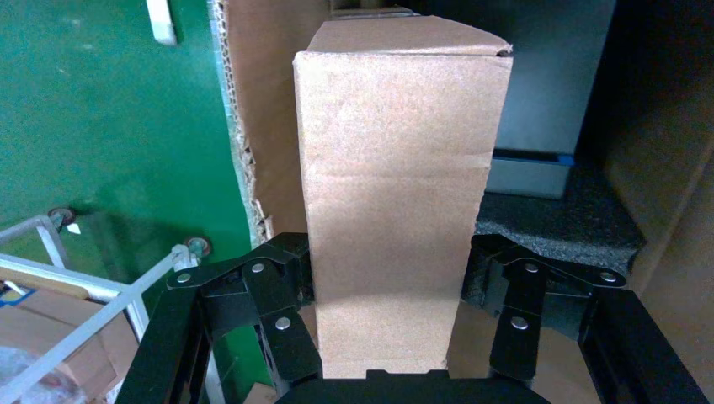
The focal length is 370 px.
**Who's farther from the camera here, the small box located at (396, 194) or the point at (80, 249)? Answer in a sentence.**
In terms of distance to the camera, between the small box located at (396, 194) and the point at (80, 249) the larger belongs to the point at (80, 249).

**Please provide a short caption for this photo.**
Robotic gripper holding a cardboard box

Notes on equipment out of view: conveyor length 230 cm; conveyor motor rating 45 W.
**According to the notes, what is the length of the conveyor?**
The notes give the conveyor length as 230 cm.

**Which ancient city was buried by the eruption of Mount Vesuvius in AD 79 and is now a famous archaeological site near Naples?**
The city was Pompeii.

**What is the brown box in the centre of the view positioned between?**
It is positioned between the two black jaws of the gripper.

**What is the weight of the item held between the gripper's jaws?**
The photo cannot show that.

